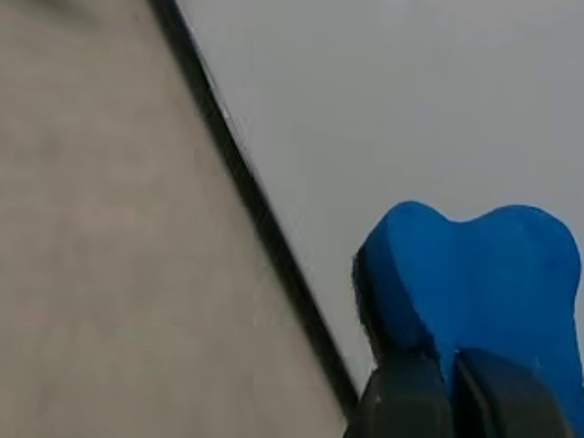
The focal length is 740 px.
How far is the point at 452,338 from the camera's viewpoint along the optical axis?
105 millimetres

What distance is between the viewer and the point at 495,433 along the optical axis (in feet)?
0.232

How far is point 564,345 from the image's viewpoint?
0.384 feet

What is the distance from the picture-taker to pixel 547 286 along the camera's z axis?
0.387 feet

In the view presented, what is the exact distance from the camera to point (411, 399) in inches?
2.98

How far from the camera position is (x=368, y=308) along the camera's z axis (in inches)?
4.56

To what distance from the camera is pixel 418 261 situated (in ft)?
0.360

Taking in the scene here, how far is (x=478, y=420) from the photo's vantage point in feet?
0.242

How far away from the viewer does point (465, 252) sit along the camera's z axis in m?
0.116
